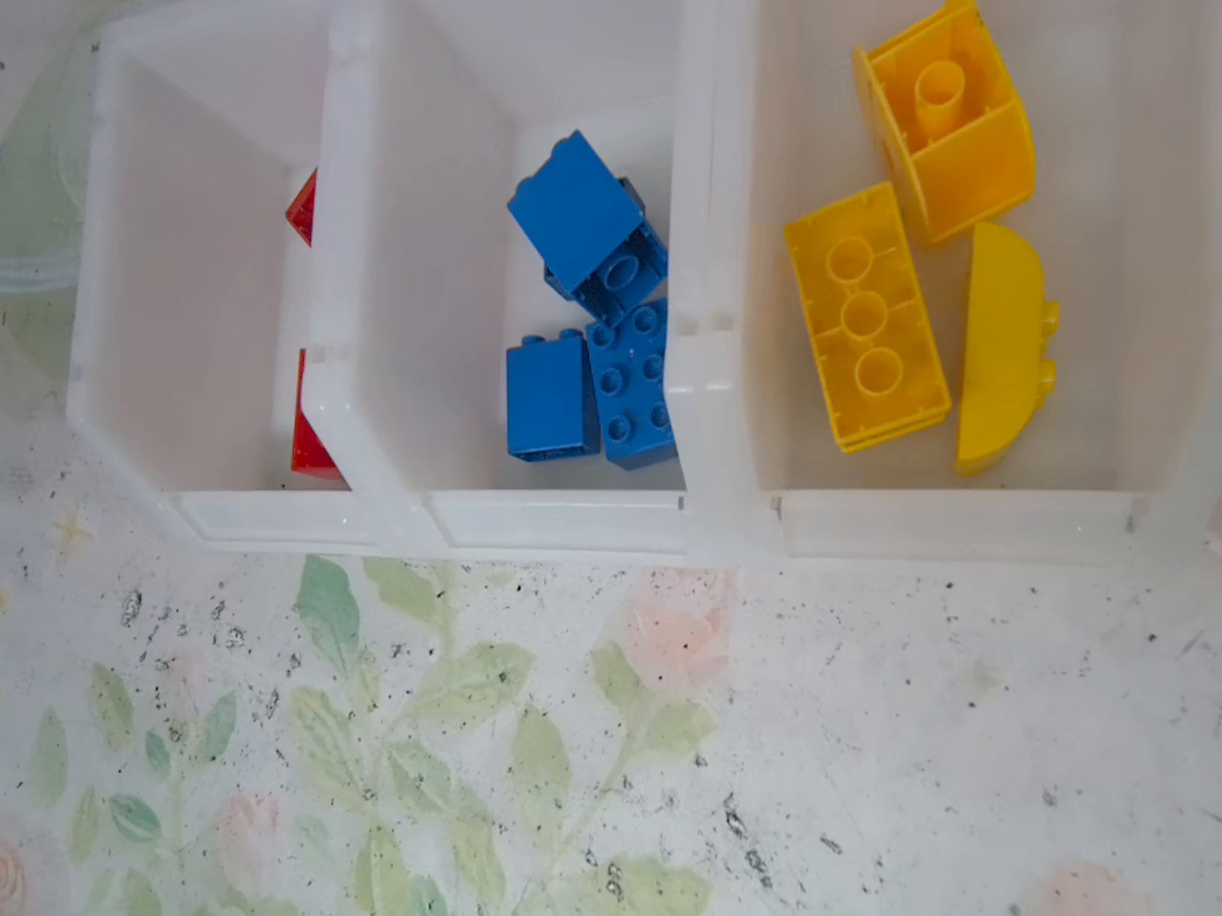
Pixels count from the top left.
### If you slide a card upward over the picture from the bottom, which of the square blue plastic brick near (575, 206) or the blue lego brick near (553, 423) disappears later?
the square blue plastic brick

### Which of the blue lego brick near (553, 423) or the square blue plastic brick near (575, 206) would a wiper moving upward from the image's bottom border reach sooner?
the blue lego brick

